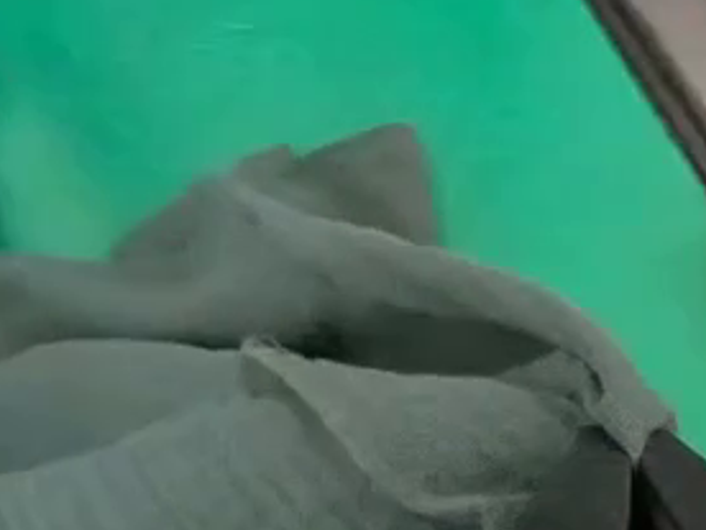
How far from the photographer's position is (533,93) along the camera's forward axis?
1.360ft

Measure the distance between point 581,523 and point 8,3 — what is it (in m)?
0.532

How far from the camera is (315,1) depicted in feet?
1.585

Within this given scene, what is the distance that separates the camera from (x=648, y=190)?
0.367 metres

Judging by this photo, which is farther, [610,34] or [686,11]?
[686,11]

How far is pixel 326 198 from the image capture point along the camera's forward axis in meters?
0.382

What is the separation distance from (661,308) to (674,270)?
0.067 ft

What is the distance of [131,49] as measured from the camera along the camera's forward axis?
488 millimetres

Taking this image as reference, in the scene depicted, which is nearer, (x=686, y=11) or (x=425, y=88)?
(x=425, y=88)

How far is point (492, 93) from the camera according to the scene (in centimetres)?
42.0

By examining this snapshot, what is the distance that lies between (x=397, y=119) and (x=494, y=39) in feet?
0.237

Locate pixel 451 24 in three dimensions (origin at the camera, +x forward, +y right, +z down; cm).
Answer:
(45.3, 5.4, -12.9)

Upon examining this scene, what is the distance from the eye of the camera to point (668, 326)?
32.7 centimetres

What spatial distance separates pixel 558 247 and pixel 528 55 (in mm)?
122

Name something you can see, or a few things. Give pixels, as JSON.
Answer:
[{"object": "green garment", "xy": [392, 436]}]

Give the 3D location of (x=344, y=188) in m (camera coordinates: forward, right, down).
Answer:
(0.386, -0.002, -0.034)

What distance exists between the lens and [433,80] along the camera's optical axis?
43.2 cm
